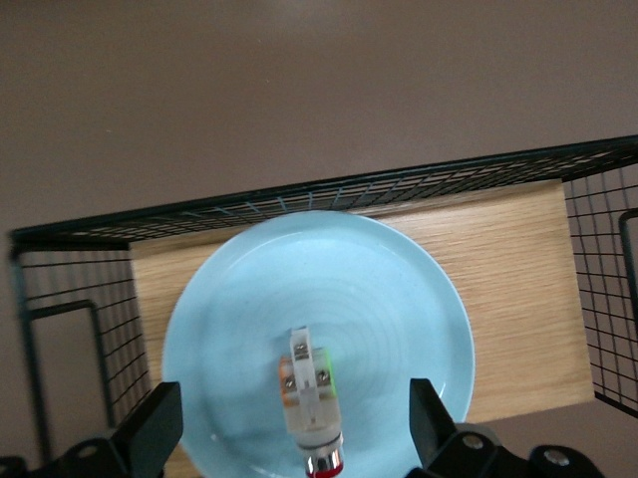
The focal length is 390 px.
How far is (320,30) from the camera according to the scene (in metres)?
0.41

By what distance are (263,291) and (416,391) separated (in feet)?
0.40

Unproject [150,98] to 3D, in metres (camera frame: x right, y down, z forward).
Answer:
(-0.178, -0.150, 0.396)

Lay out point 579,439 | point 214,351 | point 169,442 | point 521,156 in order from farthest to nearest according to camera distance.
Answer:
point 579,439 > point 214,351 > point 521,156 > point 169,442

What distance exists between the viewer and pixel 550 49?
1.379 ft

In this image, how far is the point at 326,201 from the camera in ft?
0.72

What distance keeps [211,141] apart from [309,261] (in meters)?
0.23

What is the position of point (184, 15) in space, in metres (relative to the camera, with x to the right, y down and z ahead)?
(-0.143, -0.237, 0.399)

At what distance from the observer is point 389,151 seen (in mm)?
410

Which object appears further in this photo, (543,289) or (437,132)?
(437,132)

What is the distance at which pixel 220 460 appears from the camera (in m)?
0.23

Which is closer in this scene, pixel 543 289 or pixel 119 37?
pixel 543 289

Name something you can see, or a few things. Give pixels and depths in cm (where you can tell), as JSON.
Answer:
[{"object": "plate", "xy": [389, 289], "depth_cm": 24.2}, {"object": "red button", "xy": [326, 473]}]

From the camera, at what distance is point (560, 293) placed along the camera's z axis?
0.28 meters

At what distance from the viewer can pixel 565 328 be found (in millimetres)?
283

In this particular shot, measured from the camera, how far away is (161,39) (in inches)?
15.63

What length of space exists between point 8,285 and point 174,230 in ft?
0.95

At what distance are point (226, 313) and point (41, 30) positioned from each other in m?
0.38
